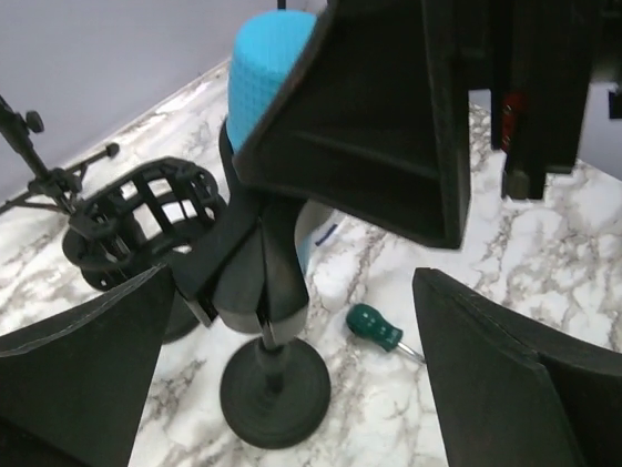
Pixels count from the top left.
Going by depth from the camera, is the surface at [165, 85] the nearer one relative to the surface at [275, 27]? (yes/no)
no
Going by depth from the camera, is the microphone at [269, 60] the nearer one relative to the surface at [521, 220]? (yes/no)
yes
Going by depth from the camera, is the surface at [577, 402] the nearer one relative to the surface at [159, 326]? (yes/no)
yes
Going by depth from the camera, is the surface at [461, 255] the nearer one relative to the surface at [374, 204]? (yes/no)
no
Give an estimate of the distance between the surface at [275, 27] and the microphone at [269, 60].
1.7 cm
